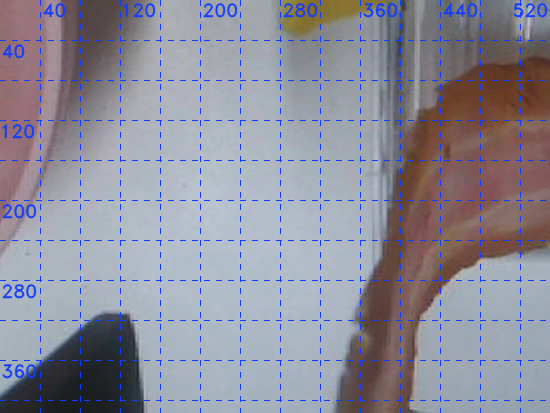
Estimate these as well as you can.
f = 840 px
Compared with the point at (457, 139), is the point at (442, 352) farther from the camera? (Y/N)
Y
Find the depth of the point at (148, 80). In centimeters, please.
That's 18.9cm.
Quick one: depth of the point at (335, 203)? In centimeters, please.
About 19.9cm from the camera.
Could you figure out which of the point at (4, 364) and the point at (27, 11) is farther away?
The point at (4, 364) lies farther out.
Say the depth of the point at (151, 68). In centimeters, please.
The depth is 18.7cm.
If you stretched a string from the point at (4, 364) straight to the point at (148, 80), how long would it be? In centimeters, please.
They're about 9.6cm apart.
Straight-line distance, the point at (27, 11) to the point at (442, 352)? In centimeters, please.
Best guess: 12.9cm.
